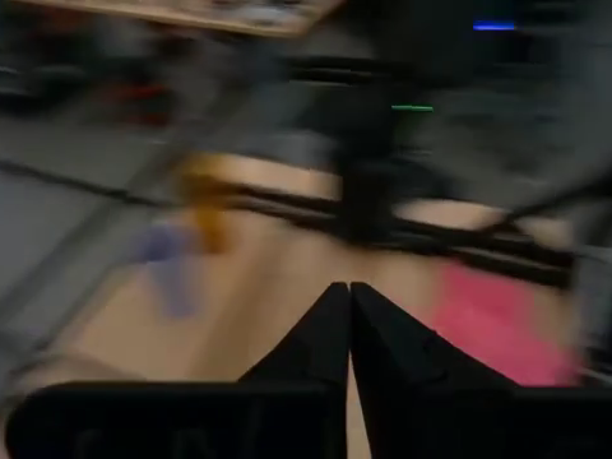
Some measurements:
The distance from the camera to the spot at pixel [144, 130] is 288 cm.
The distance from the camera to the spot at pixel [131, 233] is 210 cm.
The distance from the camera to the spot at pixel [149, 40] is 305 cm.
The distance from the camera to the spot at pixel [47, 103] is 296 cm.
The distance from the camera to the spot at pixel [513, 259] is 74 cm.
